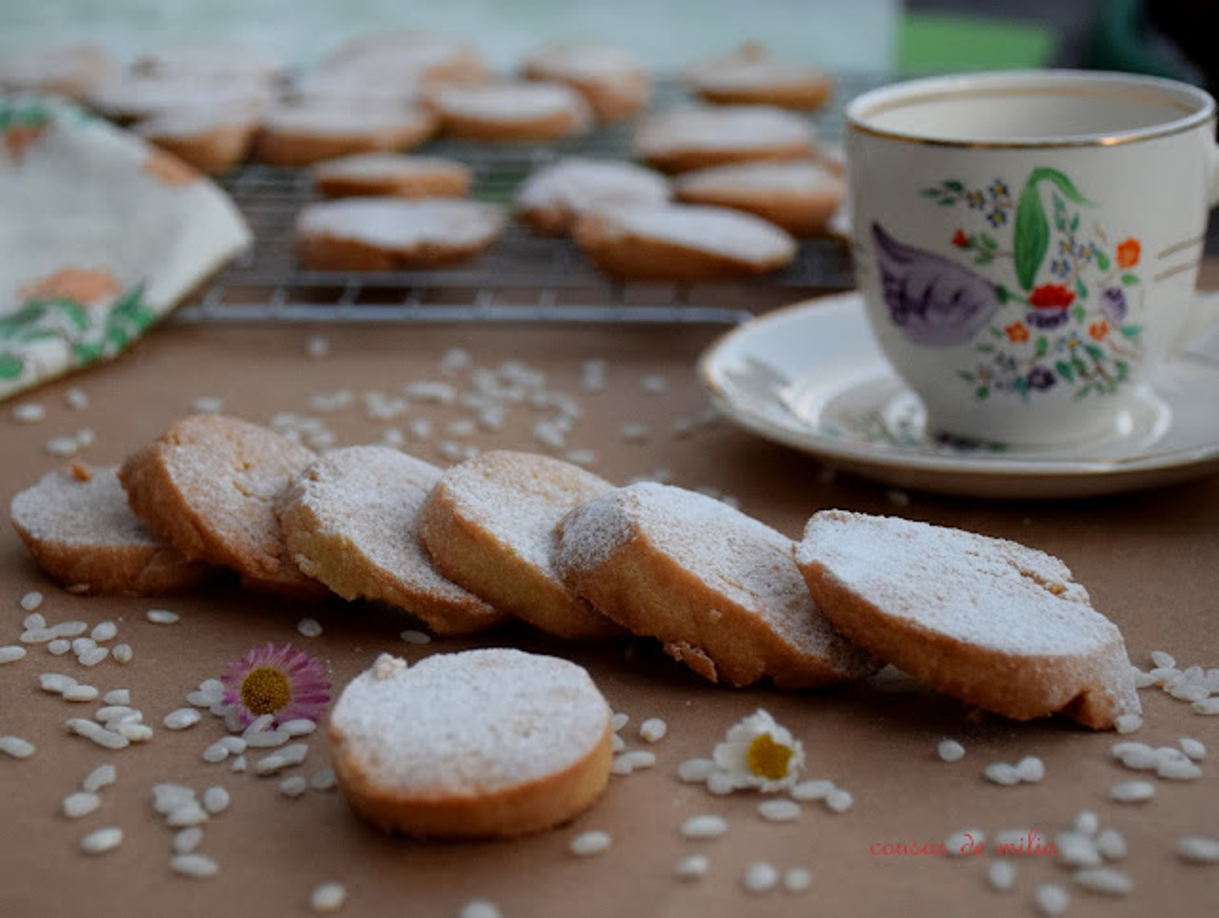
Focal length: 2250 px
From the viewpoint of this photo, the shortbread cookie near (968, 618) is 36.5 cm away.
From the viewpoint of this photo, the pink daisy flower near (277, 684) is 37.5 cm away.
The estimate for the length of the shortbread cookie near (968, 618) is 5.9 cm.
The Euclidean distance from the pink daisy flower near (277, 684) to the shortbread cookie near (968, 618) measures 11.5 cm.
